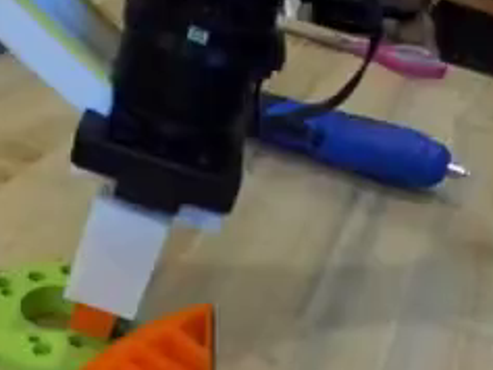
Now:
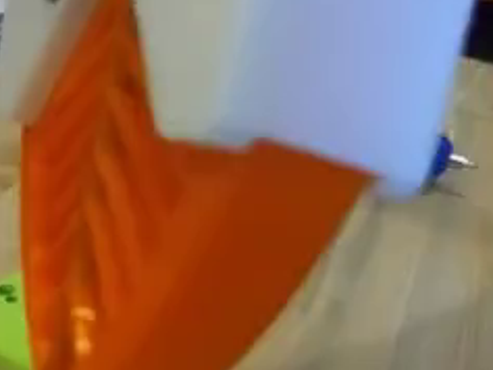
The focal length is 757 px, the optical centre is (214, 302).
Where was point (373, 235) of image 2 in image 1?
[370, 241]
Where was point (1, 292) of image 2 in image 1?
out of view
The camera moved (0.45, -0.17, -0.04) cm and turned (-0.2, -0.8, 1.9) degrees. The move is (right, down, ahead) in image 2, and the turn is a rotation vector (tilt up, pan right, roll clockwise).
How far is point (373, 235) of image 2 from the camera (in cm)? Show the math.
In image 1: (370, 241)
Lens distortion: small
Corrected for the turn = (370, 241) rotated by (0.2, 0.8, -1.9) degrees = (379, 233)
Parallax in x = 379 - 373 = 6 px, too small to triangulate
Depth by eye ~ 54.8 cm
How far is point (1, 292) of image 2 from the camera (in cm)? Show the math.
In image 1: out of view, so can't triangulate
Depth by eye ~ 41.4 cm
